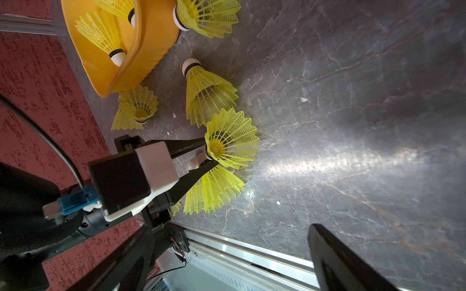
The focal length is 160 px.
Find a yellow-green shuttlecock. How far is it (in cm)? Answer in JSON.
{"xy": [211, 93], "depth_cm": 19.8}
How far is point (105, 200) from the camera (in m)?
0.09
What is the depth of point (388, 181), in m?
0.14
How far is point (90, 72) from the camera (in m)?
0.31
